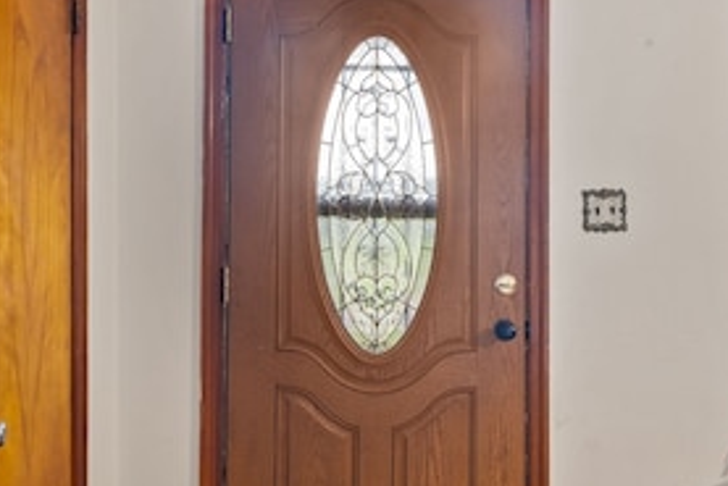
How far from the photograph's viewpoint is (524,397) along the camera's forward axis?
9.77ft

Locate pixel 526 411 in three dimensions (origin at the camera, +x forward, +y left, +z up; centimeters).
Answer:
(297, -52, -53)

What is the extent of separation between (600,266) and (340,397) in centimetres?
93

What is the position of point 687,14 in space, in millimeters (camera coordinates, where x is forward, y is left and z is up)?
(2958, -1029, 726)

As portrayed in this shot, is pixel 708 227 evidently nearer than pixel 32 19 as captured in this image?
No

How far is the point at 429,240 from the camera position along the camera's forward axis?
118 inches

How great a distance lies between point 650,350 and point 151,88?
70.5 inches

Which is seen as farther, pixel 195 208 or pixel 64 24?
pixel 195 208

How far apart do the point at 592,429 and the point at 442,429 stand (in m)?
0.48

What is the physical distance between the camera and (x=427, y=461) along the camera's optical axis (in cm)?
298

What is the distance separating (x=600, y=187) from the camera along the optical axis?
2.97 metres

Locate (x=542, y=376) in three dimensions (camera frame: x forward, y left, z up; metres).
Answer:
(2.96, -0.57, -0.42)

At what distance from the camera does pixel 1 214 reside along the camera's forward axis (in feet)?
6.68

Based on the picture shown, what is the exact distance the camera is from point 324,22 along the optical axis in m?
2.98

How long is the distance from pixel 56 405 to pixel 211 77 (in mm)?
1126

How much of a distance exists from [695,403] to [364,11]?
5.35 ft

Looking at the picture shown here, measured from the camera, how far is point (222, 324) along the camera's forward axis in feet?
9.79

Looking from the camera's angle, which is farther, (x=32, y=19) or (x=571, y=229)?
(x=571, y=229)

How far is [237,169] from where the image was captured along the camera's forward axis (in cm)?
298

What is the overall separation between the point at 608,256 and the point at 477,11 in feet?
2.89

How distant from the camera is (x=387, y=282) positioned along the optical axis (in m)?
3.00
